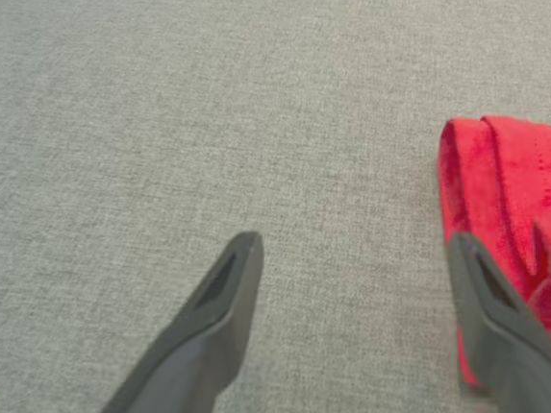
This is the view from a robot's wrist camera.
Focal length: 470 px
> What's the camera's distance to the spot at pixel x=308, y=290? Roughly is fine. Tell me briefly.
The camera sees the spot at pixel x=308, y=290 at a depth of 15cm.
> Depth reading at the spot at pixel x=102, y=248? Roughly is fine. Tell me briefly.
From where the picture was taken, the spot at pixel x=102, y=248 is about 16cm away.
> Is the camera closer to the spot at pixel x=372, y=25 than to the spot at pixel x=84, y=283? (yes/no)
No.
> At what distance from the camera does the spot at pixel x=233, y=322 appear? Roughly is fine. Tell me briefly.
The spot at pixel x=233, y=322 lies at roughly 8cm from the camera.
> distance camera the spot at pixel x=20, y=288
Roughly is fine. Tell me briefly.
The camera sees the spot at pixel x=20, y=288 at a depth of 16cm.
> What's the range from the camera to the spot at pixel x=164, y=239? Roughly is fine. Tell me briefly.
From the lens, the spot at pixel x=164, y=239 is about 16cm away.
